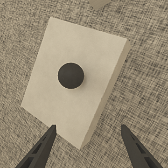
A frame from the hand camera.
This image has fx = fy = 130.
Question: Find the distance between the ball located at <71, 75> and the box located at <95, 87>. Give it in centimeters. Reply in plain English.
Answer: The Euclidean distance from the ball located at <71, 75> to the box located at <95, 87> measures 4.9 centimeters.

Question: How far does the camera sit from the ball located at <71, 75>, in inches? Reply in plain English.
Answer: From the lens, the ball located at <71, 75> is about 7.8 inches away.

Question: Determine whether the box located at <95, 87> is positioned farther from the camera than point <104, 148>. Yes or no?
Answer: no

